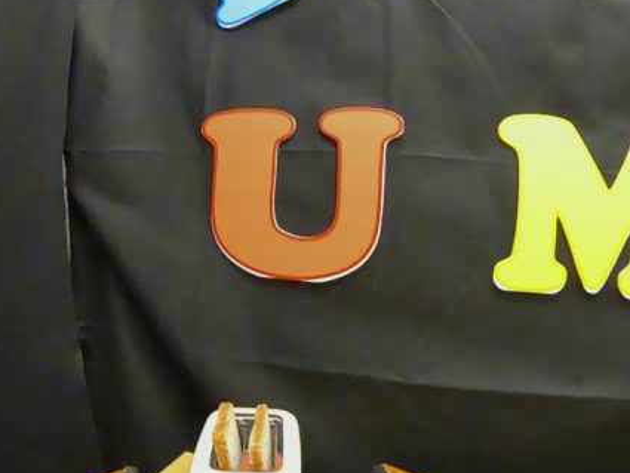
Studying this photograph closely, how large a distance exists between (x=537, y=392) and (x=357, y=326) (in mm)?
314

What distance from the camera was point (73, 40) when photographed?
75.1cm

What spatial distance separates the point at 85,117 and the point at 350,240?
53.5 centimetres

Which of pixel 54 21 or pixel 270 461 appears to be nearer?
pixel 270 461

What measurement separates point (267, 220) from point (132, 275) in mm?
262

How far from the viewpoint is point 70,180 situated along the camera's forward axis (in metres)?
0.77

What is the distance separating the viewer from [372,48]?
0.71 metres

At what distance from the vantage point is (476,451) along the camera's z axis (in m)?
0.67

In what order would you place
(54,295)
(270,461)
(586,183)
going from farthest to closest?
(54,295) → (586,183) → (270,461)

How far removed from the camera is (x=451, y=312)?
687 mm

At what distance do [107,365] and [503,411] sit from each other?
72.4 cm

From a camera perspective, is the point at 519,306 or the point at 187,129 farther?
the point at 187,129

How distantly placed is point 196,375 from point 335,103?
0.57 metres

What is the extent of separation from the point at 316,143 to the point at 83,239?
0.46 metres

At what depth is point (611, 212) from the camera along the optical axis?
24.63 inches

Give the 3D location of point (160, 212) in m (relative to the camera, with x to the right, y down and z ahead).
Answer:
(-0.261, -0.049, 0.774)

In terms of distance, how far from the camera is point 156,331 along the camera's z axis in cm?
78.7

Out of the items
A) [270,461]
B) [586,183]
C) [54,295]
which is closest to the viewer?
[270,461]

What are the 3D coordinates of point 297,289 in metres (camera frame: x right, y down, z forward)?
(-0.028, 0.097, 0.750)

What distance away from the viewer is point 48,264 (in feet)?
2.41

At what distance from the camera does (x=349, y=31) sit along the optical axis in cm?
71.4

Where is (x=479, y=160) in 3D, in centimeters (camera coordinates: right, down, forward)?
(25.0, -13.4, 68.2)
